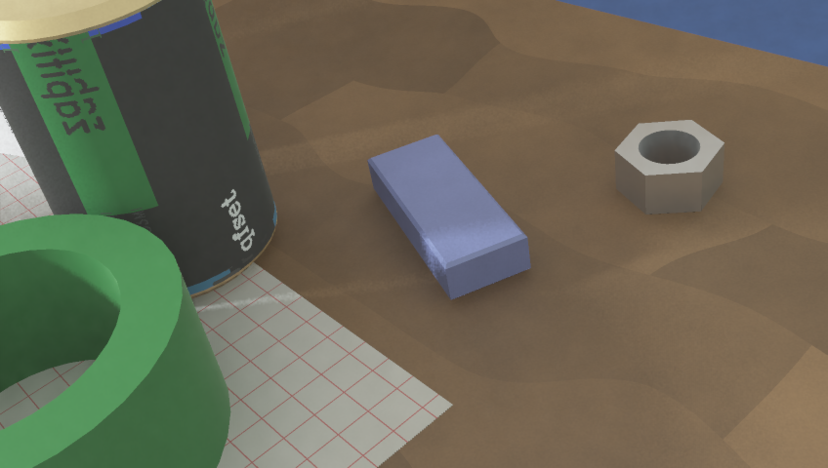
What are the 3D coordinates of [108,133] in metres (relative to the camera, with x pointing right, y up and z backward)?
(-0.091, 0.030, -0.289)

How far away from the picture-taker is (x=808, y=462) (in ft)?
0.811

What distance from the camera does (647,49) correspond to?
42.2cm

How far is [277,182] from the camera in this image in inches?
15.22

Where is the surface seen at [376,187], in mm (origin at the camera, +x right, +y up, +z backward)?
(-14, 18, -365)

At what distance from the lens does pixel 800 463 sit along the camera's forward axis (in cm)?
24.7

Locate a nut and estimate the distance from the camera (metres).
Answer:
[669,179], 0.324 metres

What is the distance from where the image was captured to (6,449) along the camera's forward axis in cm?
22.8

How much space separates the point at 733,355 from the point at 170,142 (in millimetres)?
180

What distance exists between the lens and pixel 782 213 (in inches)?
12.75

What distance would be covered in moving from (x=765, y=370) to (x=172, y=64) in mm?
194

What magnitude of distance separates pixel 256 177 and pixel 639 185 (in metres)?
0.132

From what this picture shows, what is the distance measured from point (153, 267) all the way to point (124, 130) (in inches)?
1.79

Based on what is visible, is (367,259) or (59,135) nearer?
(59,135)

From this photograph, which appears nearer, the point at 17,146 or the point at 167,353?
the point at 167,353

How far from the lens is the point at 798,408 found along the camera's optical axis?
0.261 meters

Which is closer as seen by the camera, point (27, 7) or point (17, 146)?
point (27, 7)

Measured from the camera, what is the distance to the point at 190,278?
1.075ft
